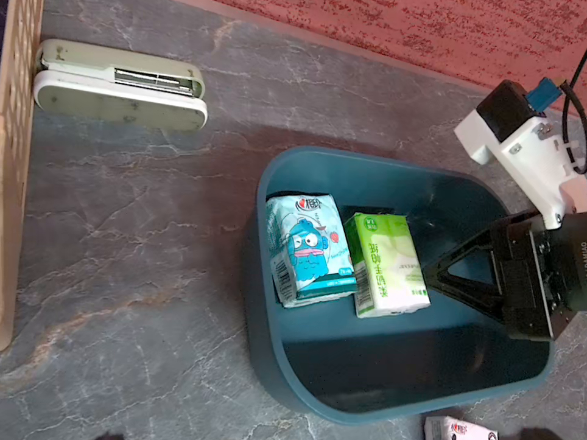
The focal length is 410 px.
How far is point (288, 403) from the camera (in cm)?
23.3
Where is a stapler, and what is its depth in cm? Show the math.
Position in the image: (120, 84)
Opposite edges: (117, 121), (128, 50)
Span in pixels = √((128 - 117)² + (121 - 50)²) = 72 px
Actual span ≈ 4.6 cm
Depth = focal length × actual span / span in pixels = 410 × 4.6 / 72 = 26.2 cm
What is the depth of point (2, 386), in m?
0.20
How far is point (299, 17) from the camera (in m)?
0.45
